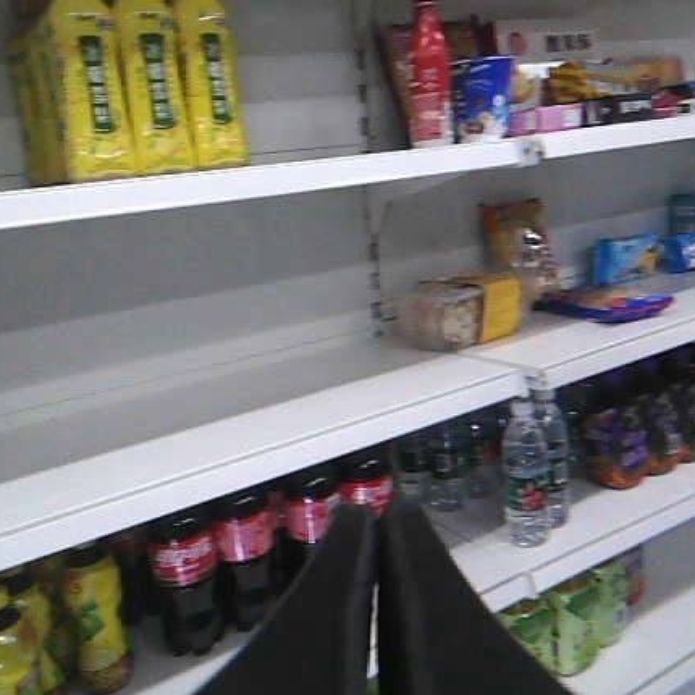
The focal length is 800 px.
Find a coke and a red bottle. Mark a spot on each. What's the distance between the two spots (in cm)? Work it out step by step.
Coke: pixel (241, 526), depth ≈ 100.3 cm
Red bottle: pixel (183, 558), depth ≈ 96.9 cm
Difference in the image plane ≈ 7.1 cm
Depth difference = 100.3 - 96.9 = 3.4 cm
Distance = √(difference in the image plane² + depth difference²) = √(7.1² + 3.4²) = 7.9 cm
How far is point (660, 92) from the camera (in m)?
1.22
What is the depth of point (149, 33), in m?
0.79
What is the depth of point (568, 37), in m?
1.35
